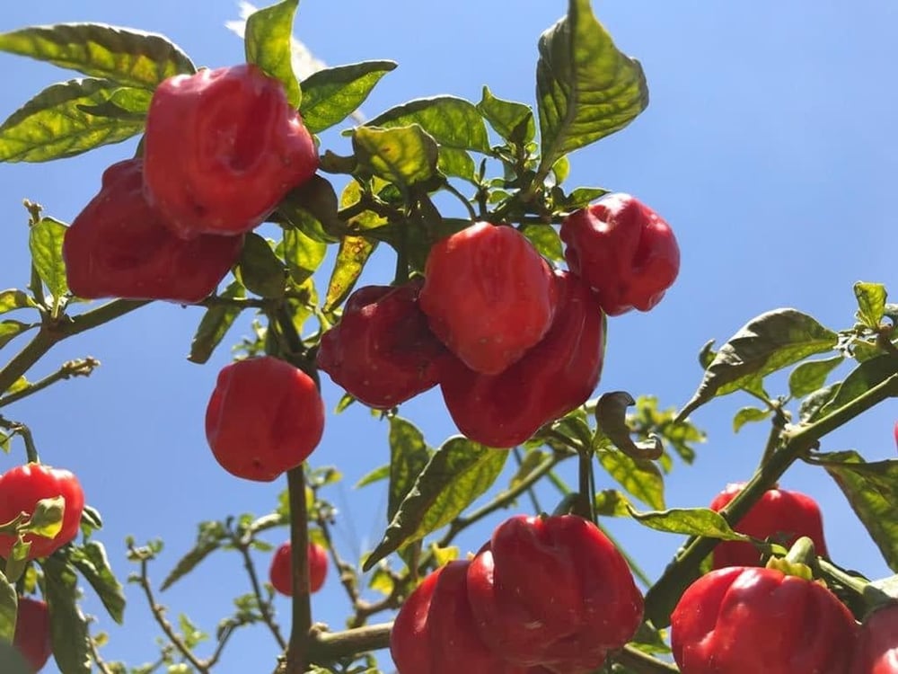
Prompt: Which of these two is further from the camera: the ripe habanero pepper at column 223, row 150, point column 570, row 563? Use a full sentence.
Response: Depth comparison of the ripe habanero pepper at column 223, row 150 and point column 570, row 563: the farther is point column 570, row 563.

Prompt: How far away does the green leaf at column 761, row 352 sit from the point where this was shot? Use centimetres. Use a full sentence.
Response: The camera sees the green leaf at column 761, row 352 at a depth of 42.6cm.

Prompt: How far does the camera sit from the red pepper at column 139, row 247? Use centimetres. Use a full sentence.
Response: The red pepper at column 139, row 247 sits 38.9cm from the camera.

